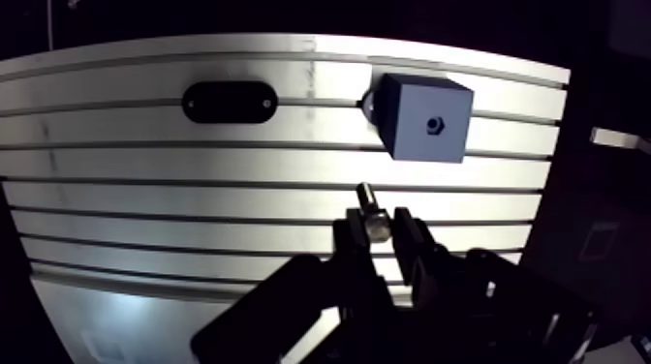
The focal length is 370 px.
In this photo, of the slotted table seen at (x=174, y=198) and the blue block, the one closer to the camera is the blue block.
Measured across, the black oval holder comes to 4.5 cm.
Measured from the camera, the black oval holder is 37.3 cm away.
